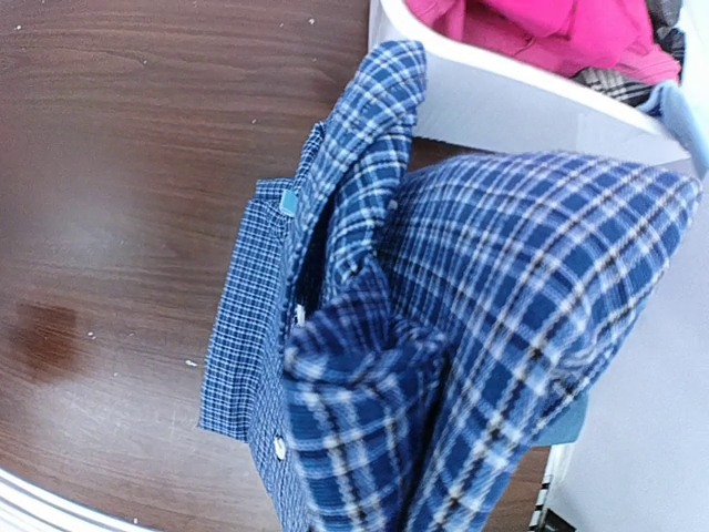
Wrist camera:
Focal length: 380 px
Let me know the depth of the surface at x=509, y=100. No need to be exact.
212 millimeters

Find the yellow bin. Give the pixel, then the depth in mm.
no yellow bin in view

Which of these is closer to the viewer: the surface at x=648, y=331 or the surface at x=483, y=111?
the surface at x=483, y=111

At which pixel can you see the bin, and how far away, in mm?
x=499, y=99, 214 millimeters

